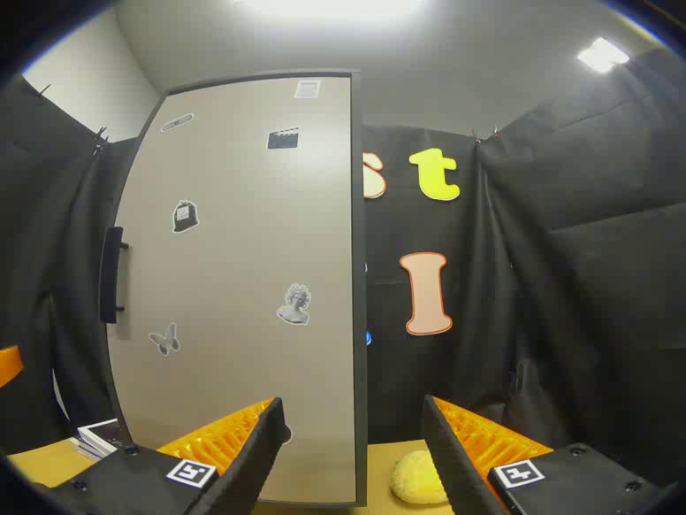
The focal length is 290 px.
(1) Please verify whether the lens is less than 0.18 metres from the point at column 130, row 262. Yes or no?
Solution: No.
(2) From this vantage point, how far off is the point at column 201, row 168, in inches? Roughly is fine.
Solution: Approximately 15 inches.
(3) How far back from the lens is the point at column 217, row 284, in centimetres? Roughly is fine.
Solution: Approximately 34 centimetres.
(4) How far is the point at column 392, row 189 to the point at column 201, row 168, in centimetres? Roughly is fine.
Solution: Approximately 78 centimetres.
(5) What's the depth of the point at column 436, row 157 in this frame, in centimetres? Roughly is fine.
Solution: Approximately 102 centimetres.
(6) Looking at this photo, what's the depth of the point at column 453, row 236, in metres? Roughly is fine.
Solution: Approximately 0.98 metres.
